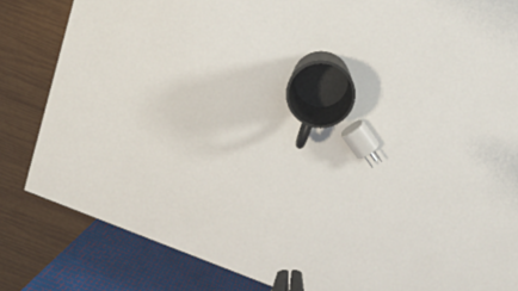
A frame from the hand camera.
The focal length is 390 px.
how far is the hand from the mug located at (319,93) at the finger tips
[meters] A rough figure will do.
0.32 m.
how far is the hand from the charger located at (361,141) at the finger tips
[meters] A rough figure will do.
0.31 m.
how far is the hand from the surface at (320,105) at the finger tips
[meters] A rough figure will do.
0.32 m.
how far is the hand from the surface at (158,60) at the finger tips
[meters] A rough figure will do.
0.37 m.
